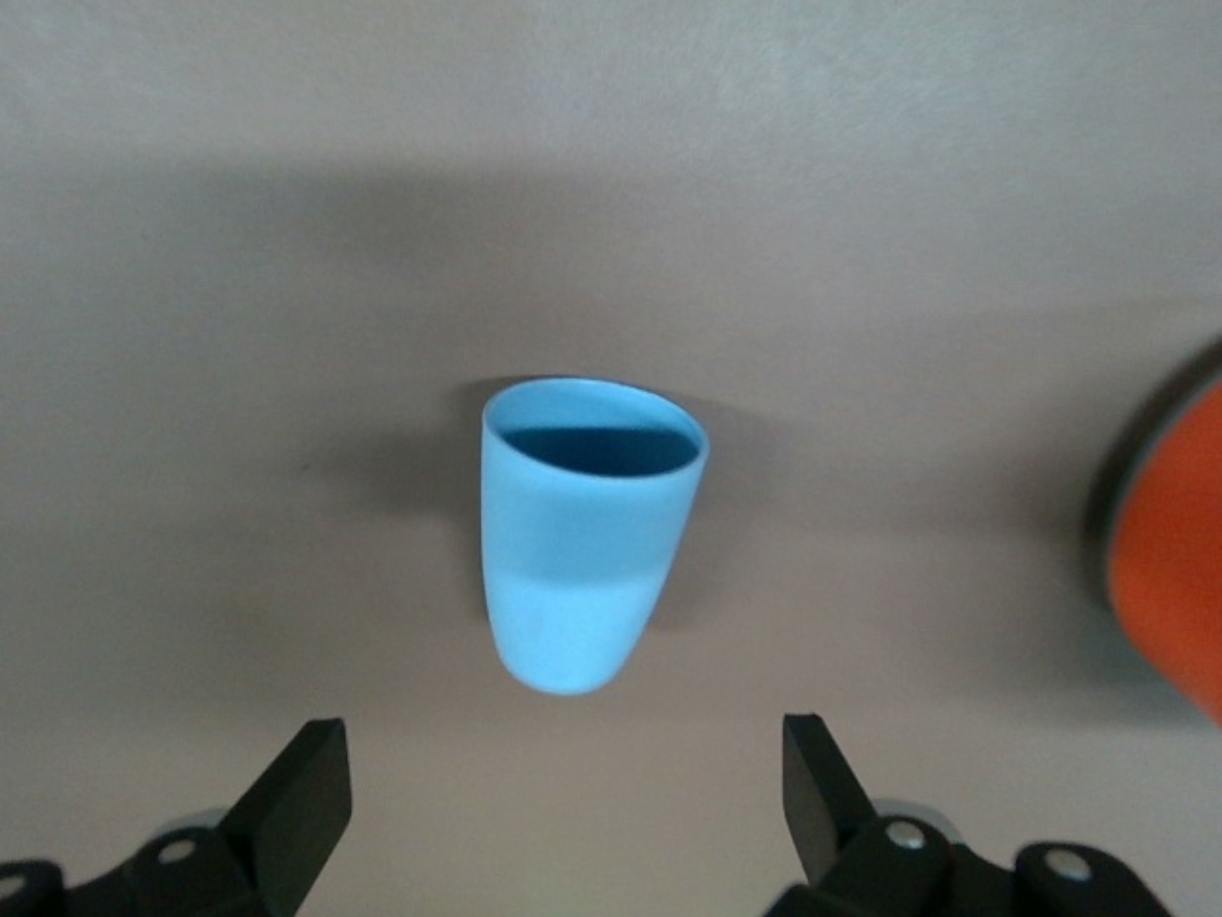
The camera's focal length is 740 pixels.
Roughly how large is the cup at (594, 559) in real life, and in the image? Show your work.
Real span ≈ 11.9 cm
Opposite edges: (594, 379), (594, 688)
Apparent span = 688 - 379 = 309 px
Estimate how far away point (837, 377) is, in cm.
28.1
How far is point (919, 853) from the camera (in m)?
0.100
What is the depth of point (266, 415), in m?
0.291
